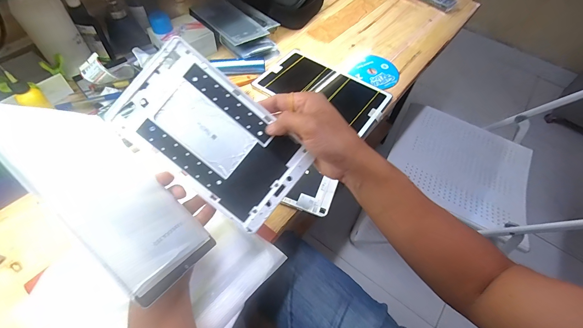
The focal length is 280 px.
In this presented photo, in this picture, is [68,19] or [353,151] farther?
[68,19]

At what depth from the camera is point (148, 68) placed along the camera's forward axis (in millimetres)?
308

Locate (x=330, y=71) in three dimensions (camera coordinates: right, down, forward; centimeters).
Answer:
(8.4, -19.7, 60.2)

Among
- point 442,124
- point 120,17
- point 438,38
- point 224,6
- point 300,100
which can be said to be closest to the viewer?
point 300,100

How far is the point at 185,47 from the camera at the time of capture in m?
0.31

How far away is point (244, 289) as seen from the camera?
34.6cm

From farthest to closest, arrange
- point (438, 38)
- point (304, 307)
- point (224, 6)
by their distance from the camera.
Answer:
point (438, 38) > point (224, 6) > point (304, 307)

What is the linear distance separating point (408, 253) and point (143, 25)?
646mm

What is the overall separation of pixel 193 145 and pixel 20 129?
144 millimetres

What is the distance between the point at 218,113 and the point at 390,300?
0.99m

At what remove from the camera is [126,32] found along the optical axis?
0.57 metres

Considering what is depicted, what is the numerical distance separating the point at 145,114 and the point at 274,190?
166mm

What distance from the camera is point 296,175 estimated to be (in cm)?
33.3

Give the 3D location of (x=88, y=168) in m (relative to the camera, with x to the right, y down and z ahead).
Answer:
(-0.188, 0.004, 0.262)

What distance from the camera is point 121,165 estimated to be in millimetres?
293

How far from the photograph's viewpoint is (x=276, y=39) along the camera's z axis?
0.67 meters

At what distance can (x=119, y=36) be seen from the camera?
571mm

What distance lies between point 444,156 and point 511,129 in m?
0.24

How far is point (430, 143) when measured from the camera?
0.86m

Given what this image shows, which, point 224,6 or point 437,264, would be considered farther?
point 224,6

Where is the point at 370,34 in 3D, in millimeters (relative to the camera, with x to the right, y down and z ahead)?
(192, -314, 691)

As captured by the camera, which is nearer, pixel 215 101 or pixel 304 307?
pixel 215 101

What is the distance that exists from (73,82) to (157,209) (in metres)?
0.41
